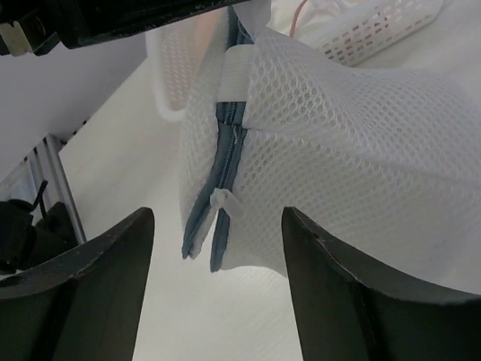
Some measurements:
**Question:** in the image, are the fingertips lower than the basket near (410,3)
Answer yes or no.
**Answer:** yes

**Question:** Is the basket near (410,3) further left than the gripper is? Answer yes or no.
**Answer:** no

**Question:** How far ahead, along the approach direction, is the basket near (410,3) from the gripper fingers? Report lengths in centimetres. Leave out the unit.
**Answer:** 25

